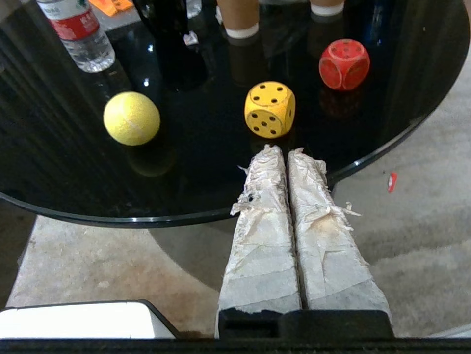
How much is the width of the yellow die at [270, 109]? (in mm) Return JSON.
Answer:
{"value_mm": 60}
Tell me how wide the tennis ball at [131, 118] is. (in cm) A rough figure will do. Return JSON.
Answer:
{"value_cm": 7}
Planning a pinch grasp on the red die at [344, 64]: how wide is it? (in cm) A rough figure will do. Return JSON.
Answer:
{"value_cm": 7}
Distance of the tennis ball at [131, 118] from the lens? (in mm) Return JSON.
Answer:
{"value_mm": 359}
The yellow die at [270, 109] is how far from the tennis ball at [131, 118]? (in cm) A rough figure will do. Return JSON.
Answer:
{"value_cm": 16}
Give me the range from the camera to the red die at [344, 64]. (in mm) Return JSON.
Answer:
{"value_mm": 388}
